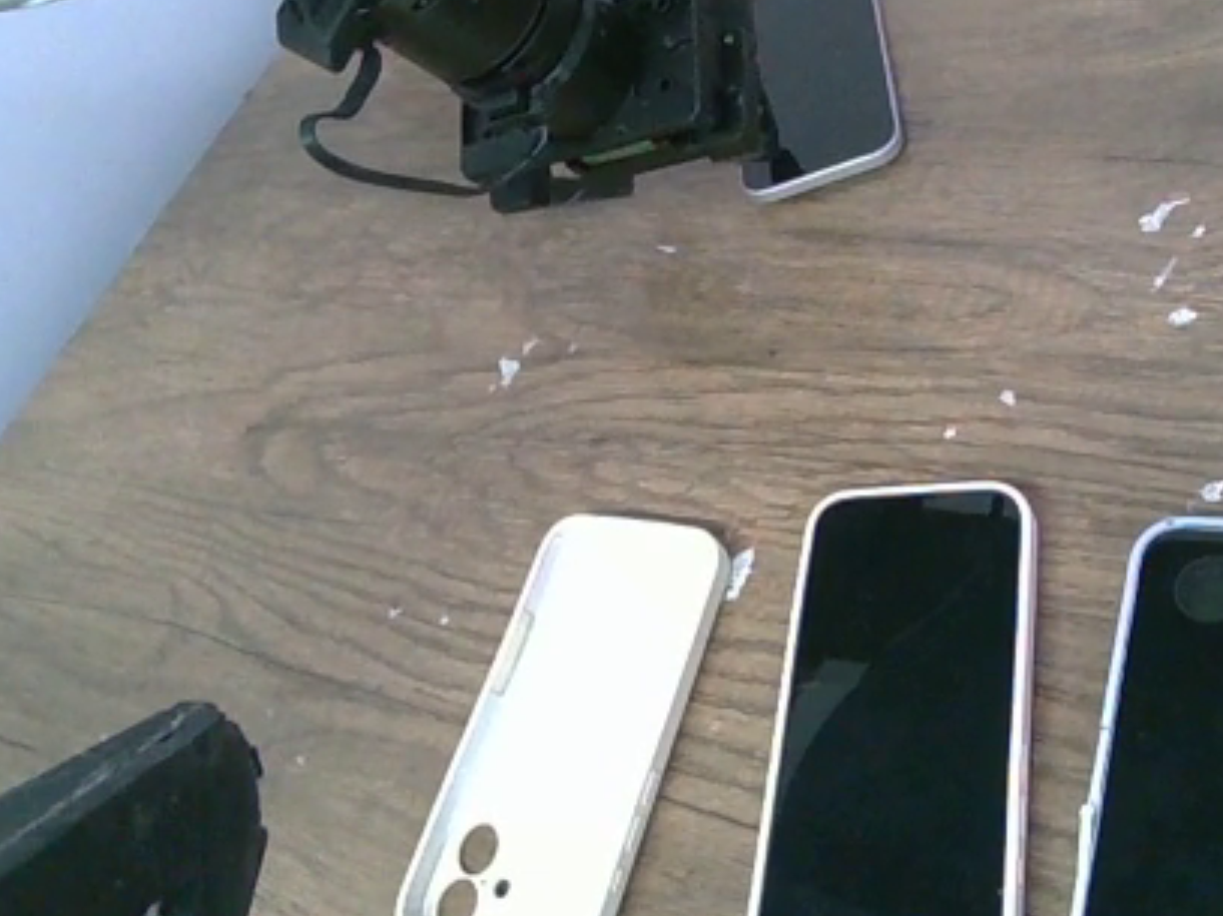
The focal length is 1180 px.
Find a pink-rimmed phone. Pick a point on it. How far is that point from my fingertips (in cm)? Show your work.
Where the fingertips would meet: pixel (803, 783), depth ≈ 9.5 cm
Pink-rimmed phone: pixel (896, 743), depth ≈ 33.7 cm
Ahead = object depth - fingertip depth = 33.7 - 9.5 = 24.2 cm
Right of the fingertips ≈ 3.1 cm
Down from the fingertips ≈ 7.6 cm
Distance = sqrt(ahead^2 + right^2 + down^2) = sqrt(24.2^2 + 3.1^2 + 7.6^2) = 25.6 cm
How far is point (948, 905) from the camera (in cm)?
30.6
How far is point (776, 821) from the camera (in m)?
0.338
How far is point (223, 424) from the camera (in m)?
0.576
